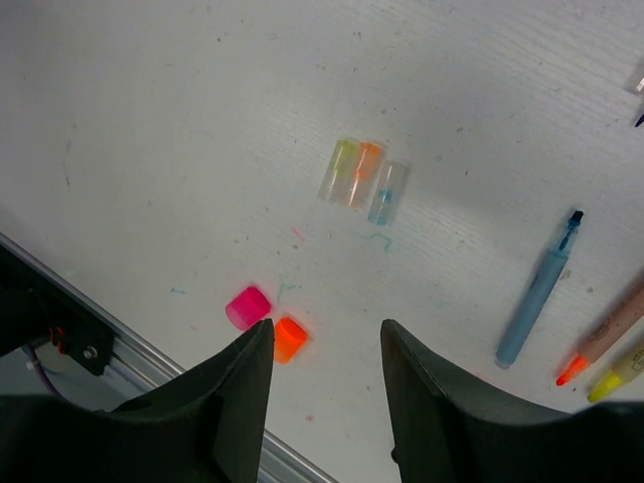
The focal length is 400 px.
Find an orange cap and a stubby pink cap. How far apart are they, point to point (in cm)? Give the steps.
Orange cap: at (290, 338), depth ≈ 30.2 cm
Stubby pink cap: at (248, 307), depth ≈ 30.6 cm
Difference in the image plane ≈ 4.0 cm
Depth difference = 30.6 - 30.2 = 0.4 cm
Total distance = √(difference in the image plane² + depth difference²) = √(4.0² + 0.4²) = 4.0 cm
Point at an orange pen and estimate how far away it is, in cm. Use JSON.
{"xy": [604, 342], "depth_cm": 21.9}
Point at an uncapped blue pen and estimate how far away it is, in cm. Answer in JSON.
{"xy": [540, 292], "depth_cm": 22.0}
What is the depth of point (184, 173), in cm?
29.9
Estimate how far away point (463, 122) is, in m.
0.214
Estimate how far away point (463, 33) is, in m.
0.200
